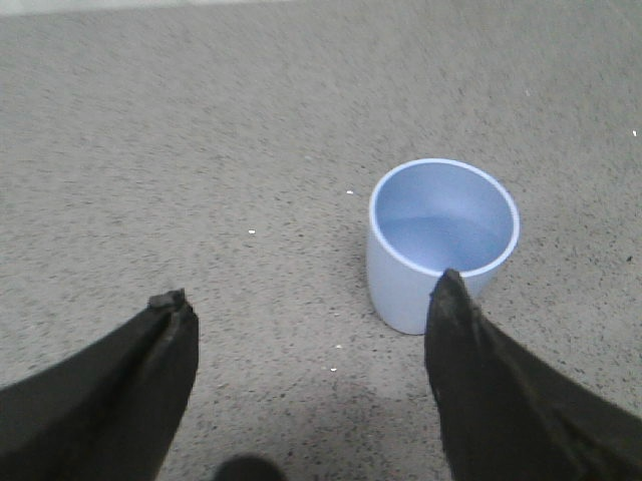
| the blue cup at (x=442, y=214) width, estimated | 3.6 inches. |
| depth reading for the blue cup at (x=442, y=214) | 12.2 inches. |
